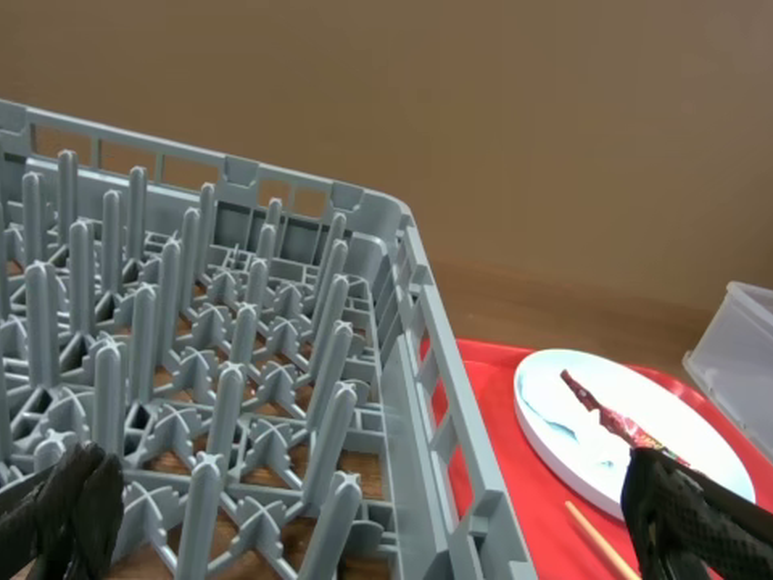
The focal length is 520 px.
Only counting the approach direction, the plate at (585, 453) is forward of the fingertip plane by 22.5 centimeters.
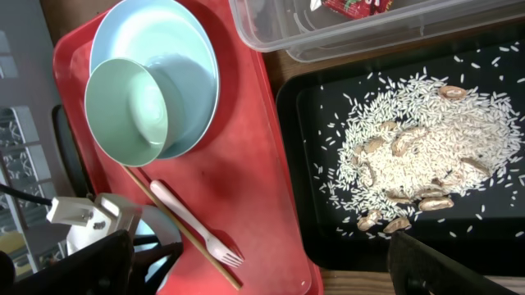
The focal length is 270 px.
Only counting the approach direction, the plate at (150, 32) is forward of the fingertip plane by 25.9 centimeters.
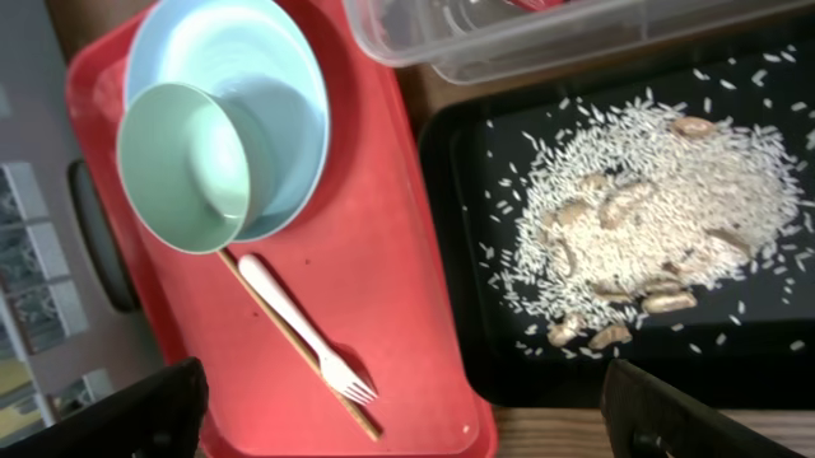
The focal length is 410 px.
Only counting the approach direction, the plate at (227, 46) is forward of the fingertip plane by 25.5 centimeters.
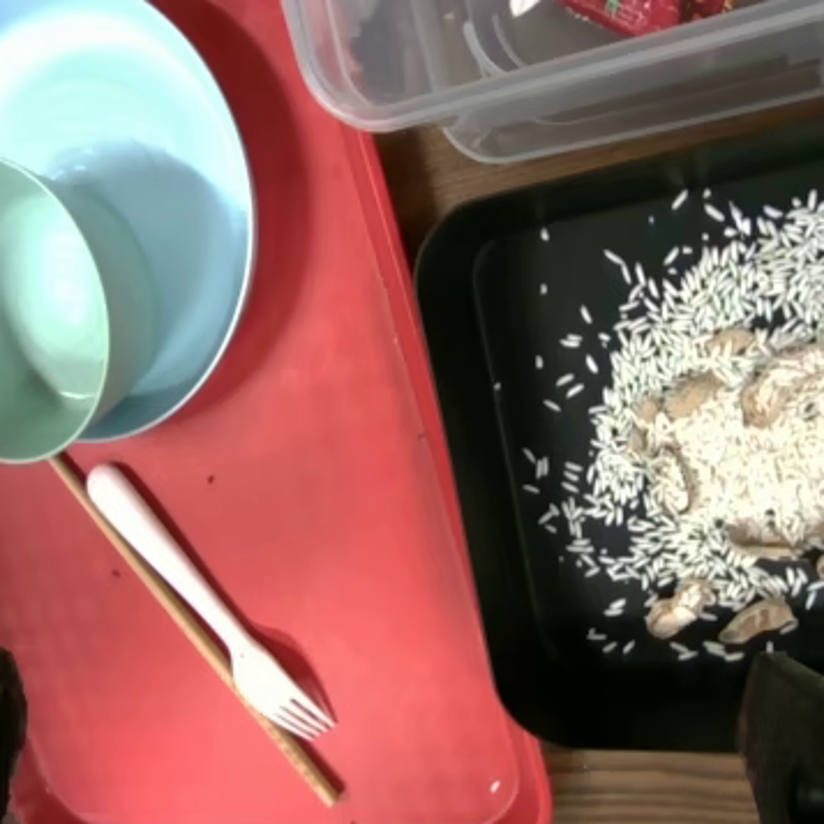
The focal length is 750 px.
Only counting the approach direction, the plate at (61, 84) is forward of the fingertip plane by 25.8 centimeters.
